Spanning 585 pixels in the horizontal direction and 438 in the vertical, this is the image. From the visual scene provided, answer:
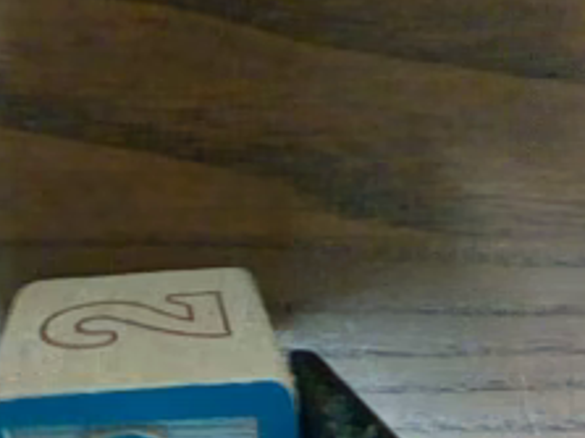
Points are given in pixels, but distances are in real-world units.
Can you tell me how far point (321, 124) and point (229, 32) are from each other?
16mm

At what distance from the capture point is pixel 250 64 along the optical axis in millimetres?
102

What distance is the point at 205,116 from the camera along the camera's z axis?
0.102 metres

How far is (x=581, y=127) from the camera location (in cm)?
11.0

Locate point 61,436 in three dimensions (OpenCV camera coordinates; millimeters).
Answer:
(-22, 21, 80)

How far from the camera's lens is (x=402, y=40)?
104 millimetres

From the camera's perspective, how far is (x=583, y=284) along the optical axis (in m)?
0.116

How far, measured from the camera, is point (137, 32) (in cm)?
9.8

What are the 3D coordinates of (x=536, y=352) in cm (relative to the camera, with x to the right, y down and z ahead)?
(3.0, 1.6, 11.8)

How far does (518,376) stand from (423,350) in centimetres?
1.3

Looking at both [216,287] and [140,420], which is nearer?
[140,420]

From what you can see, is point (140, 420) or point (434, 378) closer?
point (140, 420)

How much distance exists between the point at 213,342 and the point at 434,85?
0.135 feet

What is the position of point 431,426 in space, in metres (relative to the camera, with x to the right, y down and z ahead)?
(0.017, 0.026, 0.118)

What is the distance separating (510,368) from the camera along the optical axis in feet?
0.386

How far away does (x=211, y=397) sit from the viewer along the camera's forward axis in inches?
3.22

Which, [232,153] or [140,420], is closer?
[140,420]

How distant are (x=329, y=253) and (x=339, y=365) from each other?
1.5 centimetres

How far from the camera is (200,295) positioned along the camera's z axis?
0.100 m

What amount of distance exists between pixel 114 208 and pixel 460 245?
1.69 inches

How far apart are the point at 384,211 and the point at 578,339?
3.0cm
